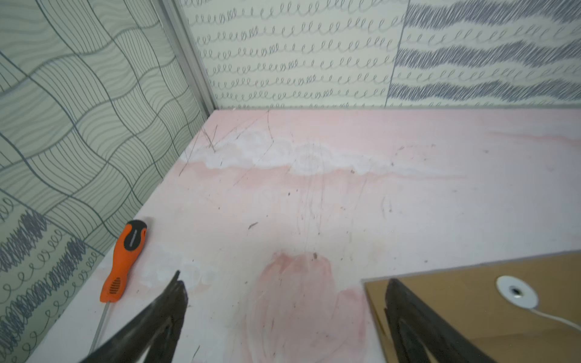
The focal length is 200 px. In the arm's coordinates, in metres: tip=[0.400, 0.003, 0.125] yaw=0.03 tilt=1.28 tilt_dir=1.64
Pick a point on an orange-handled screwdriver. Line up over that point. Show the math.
Orange-handled screwdriver: pixel (132, 238)
Going straight down, the gripper lands at: (302, 342)
Offset right in the picture ≈ -0.191 m
Offset up in the picture ≈ 0.090 m
Picture right, in the arm's axes = (cos(yaw), sin(yaw)) = (cos(0.03), sin(0.03)) = (1.000, 0.030)
Picture up, in the arm's axes = (-sin(yaw), cos(yaw)) = (-0.030, 1.000)
Move = offset right × picture right + offset up × picture up = -0.191 × (1.000, 0.030) + 0.090 × (-0.030, 1.000) = (-0.194, 0.084) m
New position = tip + move = (0.400, 0.003) + (-0.194, 0.084) = (0.206, 0.087) m
Distance to move = √((-0.194)² + 0.084²) = 0.211 m
Already lined up (within 0.02 m)? 0.211 ≥ 0.02, so no
